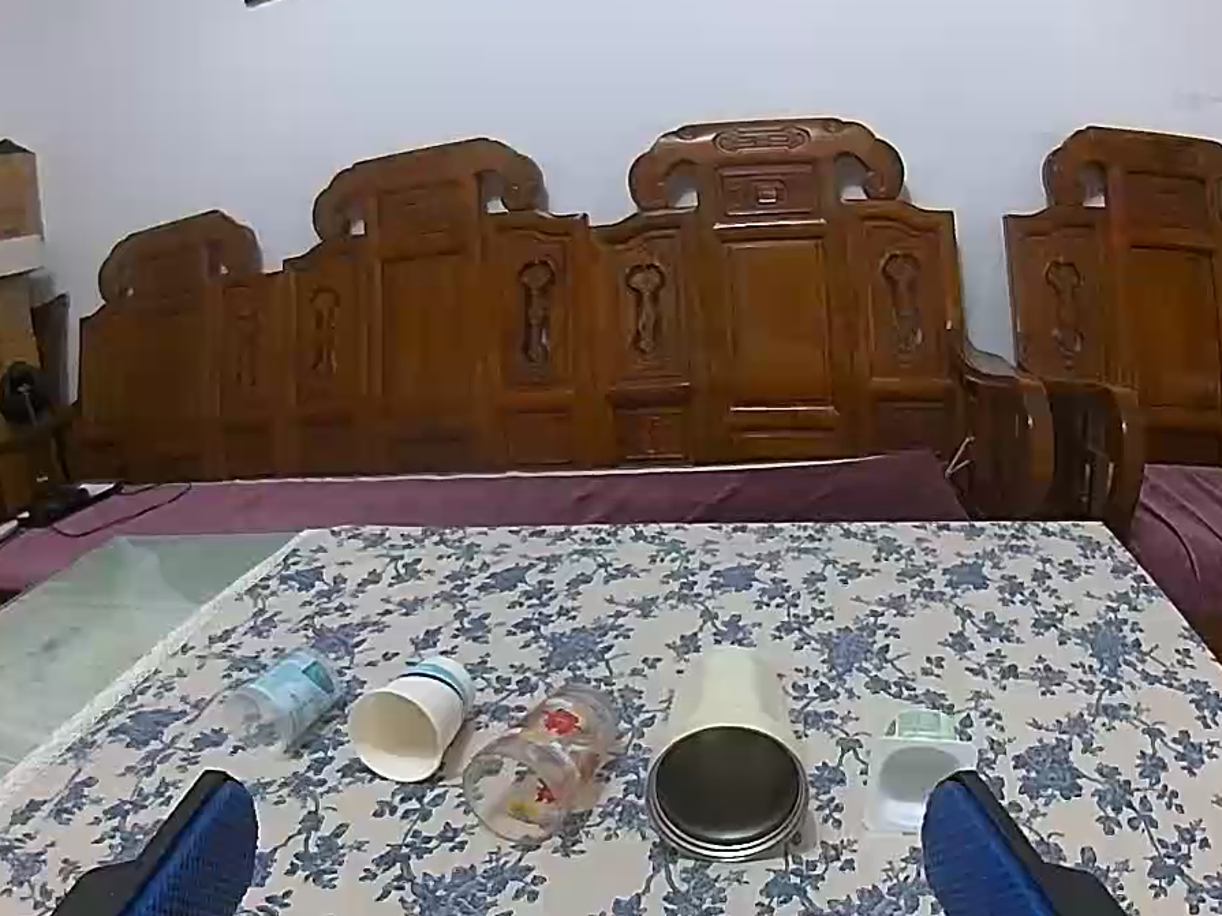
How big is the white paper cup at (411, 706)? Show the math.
True size ≈ 9.4 cm
Edges: (376, 771), (439, 656)
Size in the image = √((439 - 376)² + (771 - 656)²) = 131 px
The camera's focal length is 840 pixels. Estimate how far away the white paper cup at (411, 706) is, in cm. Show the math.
Distance = focal length · true size / size in the image = 840 · 9.4 / 131 = 60.3 cm
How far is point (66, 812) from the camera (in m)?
0.52
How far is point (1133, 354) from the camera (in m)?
1.33
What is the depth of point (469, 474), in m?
1.66
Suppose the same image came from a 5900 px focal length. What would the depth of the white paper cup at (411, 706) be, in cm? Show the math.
Distance = focal length · true size / size in the image = 5900 · 9.4 / 131 = 423.4 cm
